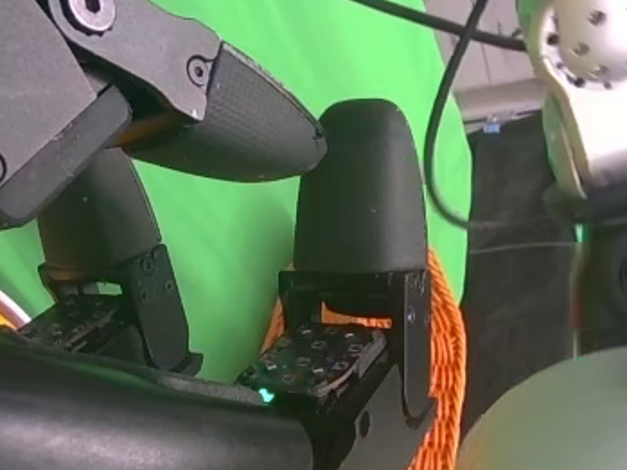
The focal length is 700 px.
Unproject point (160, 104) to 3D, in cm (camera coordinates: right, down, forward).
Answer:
(-2.4, -2.0, 11.1)

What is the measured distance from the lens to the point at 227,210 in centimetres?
42.6

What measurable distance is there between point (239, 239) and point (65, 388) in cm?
35.9

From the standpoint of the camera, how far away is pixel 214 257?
409 mm

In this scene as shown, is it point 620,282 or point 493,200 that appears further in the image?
point 493,200

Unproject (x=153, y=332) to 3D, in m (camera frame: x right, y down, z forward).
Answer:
(-0.039, 0.024, 0.169)

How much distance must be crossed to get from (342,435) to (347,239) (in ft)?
0.143

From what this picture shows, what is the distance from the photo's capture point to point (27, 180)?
96mm

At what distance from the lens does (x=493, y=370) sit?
107.3 centimetres

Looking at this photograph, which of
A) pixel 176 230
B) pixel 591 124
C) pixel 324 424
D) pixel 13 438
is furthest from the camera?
pixel 176 230

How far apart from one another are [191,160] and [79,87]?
3.2cm

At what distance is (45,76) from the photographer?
0.096 metres

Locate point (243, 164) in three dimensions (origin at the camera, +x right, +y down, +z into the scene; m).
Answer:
(-0.013, -0.013, 0.133)

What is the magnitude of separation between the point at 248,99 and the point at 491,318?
1.064 metres

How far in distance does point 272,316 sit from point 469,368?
710 millimetres

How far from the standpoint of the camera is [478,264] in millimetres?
1209

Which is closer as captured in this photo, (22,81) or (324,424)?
(22,81)

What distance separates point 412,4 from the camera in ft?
2.586

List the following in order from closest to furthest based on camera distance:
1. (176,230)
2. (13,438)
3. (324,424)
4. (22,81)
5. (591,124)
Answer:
(13,438) → (22,81) → (324,424) → (591,124) → (176,230)

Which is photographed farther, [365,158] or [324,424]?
[365,158]

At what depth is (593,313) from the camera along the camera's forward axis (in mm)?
302

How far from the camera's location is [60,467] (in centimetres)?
7.1
